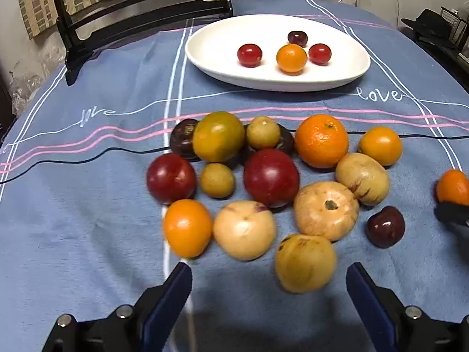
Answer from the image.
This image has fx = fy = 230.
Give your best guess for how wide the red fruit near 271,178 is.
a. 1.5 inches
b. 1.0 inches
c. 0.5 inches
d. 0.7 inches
a.
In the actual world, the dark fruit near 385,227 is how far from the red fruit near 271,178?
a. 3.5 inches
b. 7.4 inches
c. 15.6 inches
a.
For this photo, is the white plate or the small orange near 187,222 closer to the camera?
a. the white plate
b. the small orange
b.
